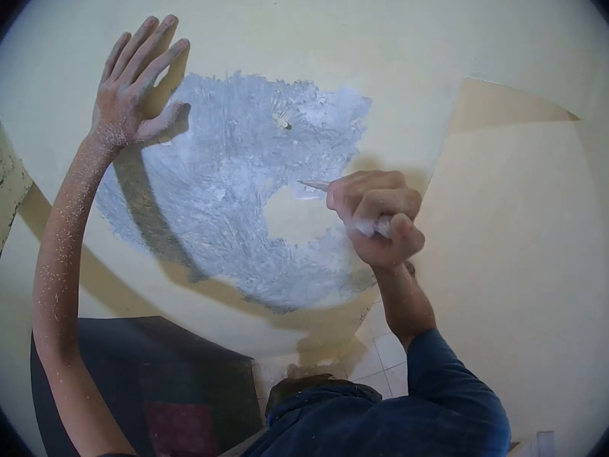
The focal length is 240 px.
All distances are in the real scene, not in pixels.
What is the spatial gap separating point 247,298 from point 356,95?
0.61 m

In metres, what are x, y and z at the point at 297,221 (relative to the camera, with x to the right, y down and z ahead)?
(-0.012, -0.012, 0.440)

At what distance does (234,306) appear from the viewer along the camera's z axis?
729mm

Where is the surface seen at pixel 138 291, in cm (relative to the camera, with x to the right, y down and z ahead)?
(-48.6, 18.5, 54.1)

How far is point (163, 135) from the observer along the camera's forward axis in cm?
24.8

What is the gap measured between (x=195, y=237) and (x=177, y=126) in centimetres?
23.4

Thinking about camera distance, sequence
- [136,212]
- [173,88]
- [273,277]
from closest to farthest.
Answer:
[173,88], [136,212], [273,277]

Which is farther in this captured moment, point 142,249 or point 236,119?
point 142,249

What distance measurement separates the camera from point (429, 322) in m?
0.31

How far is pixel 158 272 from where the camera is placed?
0.49 m

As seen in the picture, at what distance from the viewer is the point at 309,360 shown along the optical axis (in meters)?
1.71

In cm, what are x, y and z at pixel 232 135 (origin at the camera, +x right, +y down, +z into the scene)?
(-9.4, -12.0, 27.5)

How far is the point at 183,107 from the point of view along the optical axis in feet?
0.75

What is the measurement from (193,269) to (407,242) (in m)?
0.49

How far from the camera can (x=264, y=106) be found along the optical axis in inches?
9.99

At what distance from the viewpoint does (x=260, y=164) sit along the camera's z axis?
322 millimetres

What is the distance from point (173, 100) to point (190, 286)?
49.2 centimetres

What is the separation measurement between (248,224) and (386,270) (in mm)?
256

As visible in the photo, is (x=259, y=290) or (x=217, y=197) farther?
(x=259, y=290)

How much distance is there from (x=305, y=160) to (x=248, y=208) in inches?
4.99

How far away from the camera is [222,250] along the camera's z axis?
1.530ft

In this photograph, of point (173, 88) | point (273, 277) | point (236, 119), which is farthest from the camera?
point (273, 277)

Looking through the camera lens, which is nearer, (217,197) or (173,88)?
(173,88)
